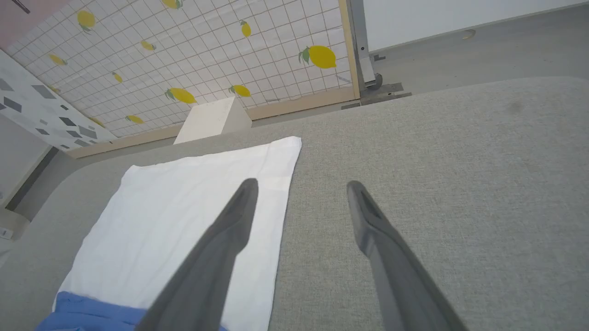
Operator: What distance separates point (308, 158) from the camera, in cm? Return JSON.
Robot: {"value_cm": 30.3}
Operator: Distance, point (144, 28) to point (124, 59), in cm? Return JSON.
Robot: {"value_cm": 18.0}
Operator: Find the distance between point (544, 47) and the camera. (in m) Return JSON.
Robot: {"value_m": 0.717}
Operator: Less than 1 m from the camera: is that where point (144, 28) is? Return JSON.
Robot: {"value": true}
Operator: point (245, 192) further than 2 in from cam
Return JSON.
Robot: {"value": true}
